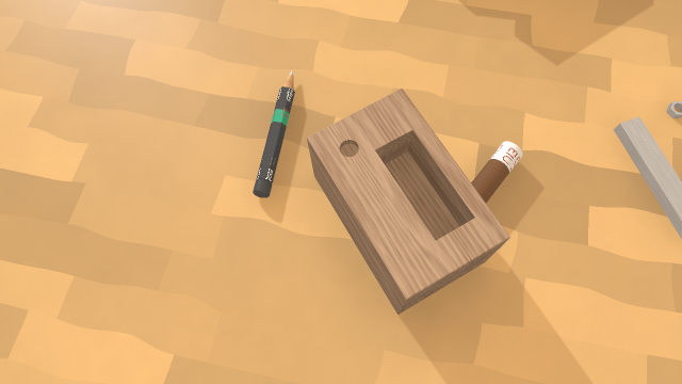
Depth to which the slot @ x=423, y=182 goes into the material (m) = 0.03
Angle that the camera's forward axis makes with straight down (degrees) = 21
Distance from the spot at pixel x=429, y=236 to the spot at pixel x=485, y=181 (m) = 0.07
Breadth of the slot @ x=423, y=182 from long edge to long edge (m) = 0.02
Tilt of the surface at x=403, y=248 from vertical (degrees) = 90
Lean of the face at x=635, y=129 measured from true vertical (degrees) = 90
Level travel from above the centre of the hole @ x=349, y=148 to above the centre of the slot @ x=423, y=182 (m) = 0.04
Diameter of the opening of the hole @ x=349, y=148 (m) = 0.01
